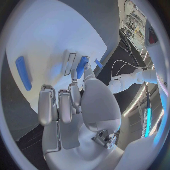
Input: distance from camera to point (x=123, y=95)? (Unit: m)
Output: Maybe 0.699 m.
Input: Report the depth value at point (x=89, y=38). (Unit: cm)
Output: About 10.9 cm.
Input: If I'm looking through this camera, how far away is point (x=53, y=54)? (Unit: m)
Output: Estimated at 0.073 m.
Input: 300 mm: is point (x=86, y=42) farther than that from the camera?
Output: No
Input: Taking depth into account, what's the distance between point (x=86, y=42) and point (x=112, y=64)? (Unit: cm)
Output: They're about 65.6 cm apart.
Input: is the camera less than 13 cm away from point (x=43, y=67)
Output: Yes
